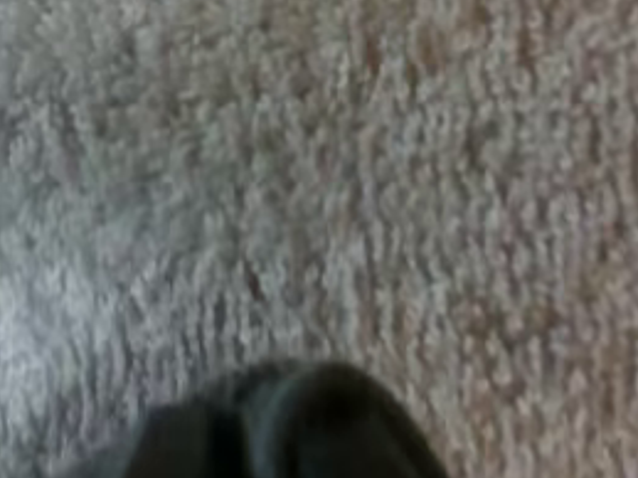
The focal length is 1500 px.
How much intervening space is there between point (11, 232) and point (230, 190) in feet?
0.103

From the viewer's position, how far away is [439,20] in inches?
7.35

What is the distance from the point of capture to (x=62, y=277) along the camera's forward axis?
20.0 cm

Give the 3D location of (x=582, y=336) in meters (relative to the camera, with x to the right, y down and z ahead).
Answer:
(0.032, 0.012, 0.186)

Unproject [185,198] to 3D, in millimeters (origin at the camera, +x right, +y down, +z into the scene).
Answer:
(-17, -5, 195)

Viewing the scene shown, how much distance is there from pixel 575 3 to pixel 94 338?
75 mm

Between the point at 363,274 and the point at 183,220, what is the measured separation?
0.025 metres

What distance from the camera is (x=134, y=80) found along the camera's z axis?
0.195 meters

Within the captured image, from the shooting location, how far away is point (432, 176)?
7.42 inches

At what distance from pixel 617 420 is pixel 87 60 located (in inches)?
3.18

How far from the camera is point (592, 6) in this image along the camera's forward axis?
183 mm

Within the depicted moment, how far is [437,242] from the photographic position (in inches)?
7.44

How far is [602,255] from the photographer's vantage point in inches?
7.29

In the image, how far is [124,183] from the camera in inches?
7.74

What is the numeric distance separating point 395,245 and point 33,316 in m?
0.050

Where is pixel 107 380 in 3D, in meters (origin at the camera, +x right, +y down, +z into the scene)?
(-0.028, 0.019, 0.199)

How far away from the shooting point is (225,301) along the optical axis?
195mm

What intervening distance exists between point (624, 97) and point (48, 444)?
8.8 centimetres
